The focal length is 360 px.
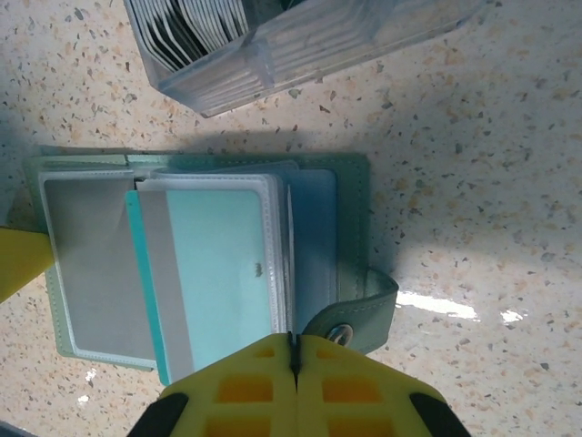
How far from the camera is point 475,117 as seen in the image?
108mm

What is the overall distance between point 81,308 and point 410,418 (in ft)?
0.56

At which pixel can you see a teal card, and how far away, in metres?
[218,264], 0.121 metres

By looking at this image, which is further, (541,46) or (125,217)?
(125,217)

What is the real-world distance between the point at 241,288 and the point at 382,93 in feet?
0.26

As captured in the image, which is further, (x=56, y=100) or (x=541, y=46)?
(x=56, y=100)

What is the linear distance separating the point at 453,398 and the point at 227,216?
0.11m

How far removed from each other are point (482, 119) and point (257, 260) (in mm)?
82

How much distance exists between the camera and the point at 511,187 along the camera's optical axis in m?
0.11

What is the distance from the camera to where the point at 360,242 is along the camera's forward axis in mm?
130

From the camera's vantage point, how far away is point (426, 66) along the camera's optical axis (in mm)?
108

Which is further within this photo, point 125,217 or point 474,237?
point 125,217

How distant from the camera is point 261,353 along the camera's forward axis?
0.08m

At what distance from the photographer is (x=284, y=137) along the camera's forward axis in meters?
0.13

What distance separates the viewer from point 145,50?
0.249 ft

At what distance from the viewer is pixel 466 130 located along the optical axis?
4.32 inches

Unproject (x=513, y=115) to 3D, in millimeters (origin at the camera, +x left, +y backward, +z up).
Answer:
(-66, -105, 32)

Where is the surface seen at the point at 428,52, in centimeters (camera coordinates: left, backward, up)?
(-4.1, -10.7, 5.1)
